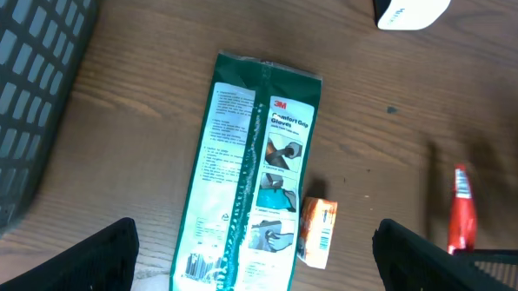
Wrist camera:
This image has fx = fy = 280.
Starting at the gripper's fingertips, how far do you go along each camera axis (x forward, y right, z down) to get to the green glove package? Answer in mm as x, y, z.
(225, -1, 15)
